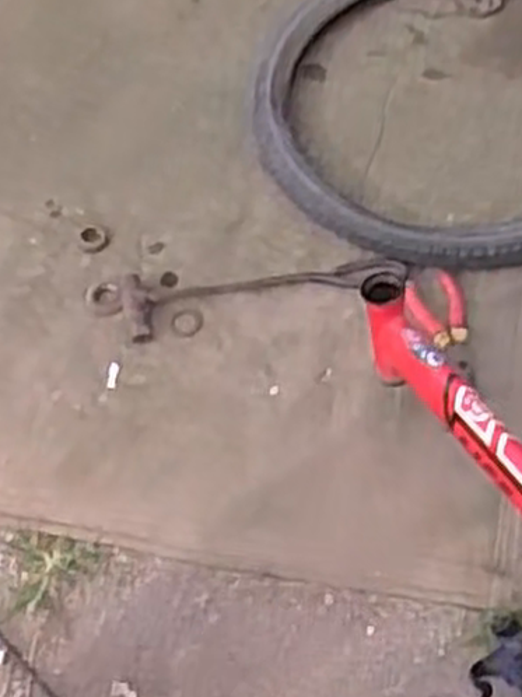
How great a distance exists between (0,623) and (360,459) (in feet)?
1.213

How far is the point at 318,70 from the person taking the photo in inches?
49.00

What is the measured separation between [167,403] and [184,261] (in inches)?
6.70

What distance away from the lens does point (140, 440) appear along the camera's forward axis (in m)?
1.067

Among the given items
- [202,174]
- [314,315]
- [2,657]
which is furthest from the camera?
[202,174]

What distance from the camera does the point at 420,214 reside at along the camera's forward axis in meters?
1.169

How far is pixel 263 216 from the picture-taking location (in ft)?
3.781

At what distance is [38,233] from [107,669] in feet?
1.653

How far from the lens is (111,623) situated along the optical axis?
983 millimetres

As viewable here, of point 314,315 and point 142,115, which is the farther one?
point 142,115

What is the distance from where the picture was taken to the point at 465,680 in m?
0.910

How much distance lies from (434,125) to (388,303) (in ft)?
1.211

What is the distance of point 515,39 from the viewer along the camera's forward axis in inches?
47.76

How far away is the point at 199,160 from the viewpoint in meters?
1.233

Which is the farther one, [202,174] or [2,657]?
[202,174]

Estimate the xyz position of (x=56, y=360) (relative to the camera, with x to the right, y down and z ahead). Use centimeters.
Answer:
(-21.1, 1.3, 111.7)

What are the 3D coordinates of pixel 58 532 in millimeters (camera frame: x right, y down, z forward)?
(-195, 178, 1028)

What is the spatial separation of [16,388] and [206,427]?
210 millimetres

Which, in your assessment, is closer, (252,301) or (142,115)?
(252,301)

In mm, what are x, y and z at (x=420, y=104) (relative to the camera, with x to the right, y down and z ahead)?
(181, -276, 1217)

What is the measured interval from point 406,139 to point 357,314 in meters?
0.249

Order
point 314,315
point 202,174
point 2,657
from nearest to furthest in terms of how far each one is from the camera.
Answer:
point 2,657
point 314,315
point 202,174

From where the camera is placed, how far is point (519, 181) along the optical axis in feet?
3.637
